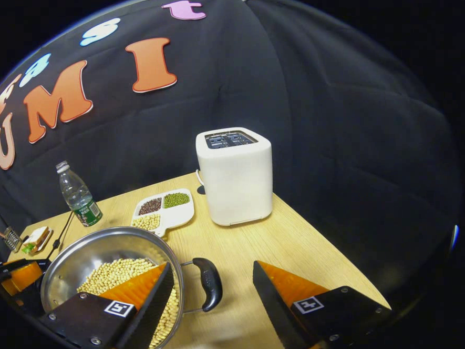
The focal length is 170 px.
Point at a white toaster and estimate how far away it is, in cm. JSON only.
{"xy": [233, 149], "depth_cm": 23.6}
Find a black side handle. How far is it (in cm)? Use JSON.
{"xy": [212, 285], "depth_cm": 14.6}
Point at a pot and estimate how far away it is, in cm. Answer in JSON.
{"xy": [116, 242], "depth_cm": 26.3}
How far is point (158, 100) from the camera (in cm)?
50.1
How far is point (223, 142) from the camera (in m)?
0.293
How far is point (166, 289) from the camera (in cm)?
11.4
